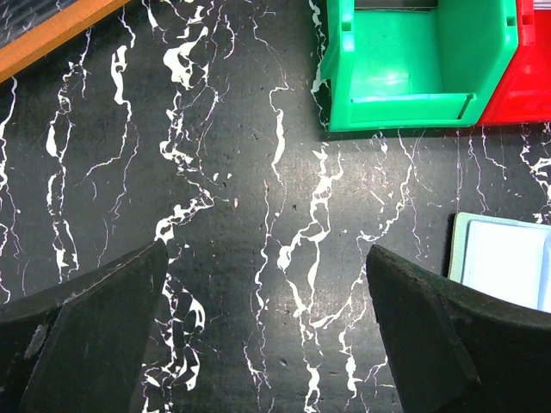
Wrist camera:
Operator: Does the spot at (467, 391) or the spot at (439, 246) sit farther from the camera?
(A) the spot at (439, 246) (B) the spot at (467, 391)
Robot: (A) the spot at (439, 246)
Operator: Where along the depth axis is the spot at (264, 160), counting from the camera?
(A) 0.295m (B) 0.599m
Robot: (A) 0.295m
Operator: Pick the nearer of the spot at (510, 379) and the spot at (314, 231).
(A) the spot at (314, 231) (B) the spot at (510, 379)
Robot: (B) the spot at (510, 379)
Operator: Let me know the depth of the spot at (320, 200).
(A) 0.088m (B) 0.295m (C) 0.162m
Robot: (B) 0.295m
Operator: Guess how far the spot at (541, 288) is from the lens.
(A) 0.059m (B) 0.100m (C) 0.171m (D) 0.291m
Robot: (D) 0.291m
